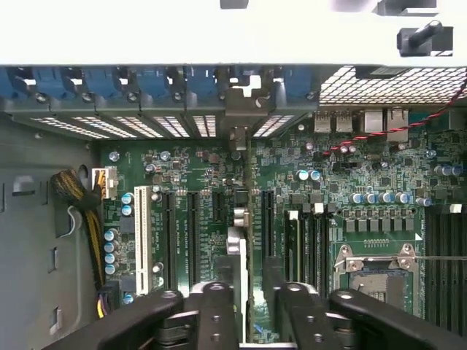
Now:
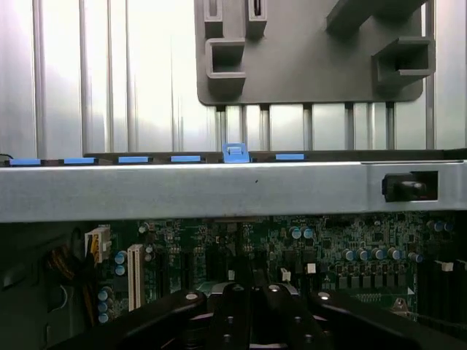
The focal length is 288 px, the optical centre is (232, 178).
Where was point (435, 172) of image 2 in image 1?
[450, 28]
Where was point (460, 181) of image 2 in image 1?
out of view
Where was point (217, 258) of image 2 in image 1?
[223, 200]
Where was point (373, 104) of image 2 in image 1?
hidden
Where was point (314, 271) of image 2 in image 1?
[321, 211]
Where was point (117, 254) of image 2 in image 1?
[124, 195]
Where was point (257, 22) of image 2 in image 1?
out of view
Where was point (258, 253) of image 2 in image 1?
[265, 194]
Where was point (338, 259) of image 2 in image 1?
[345, 204]
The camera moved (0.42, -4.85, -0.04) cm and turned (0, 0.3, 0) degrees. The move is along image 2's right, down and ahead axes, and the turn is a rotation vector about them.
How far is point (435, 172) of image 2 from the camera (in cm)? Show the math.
In image 1: (450, 28)
Lens distortion: small
With the camera's turn undone = (450, 28) rotated by (0, -0.3, 0) degrees = (448, 29)
Disparity in y = 29 - 172 = -143 px
Pixels from centre = 29 - 178 = -149 px
Depth = (focal length * move down - pixels from centre * move ahead) / disparity = (288 * (-4.85) - (-149) * (-0.04)) / (-143) = (-1396.8 - 5.96) / (-143) = -1402.76 / (-143) = 9.8 cm
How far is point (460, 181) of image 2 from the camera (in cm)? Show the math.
In image 1: out of view, so can't triangulate
Depth by eye: about 9.6 cm
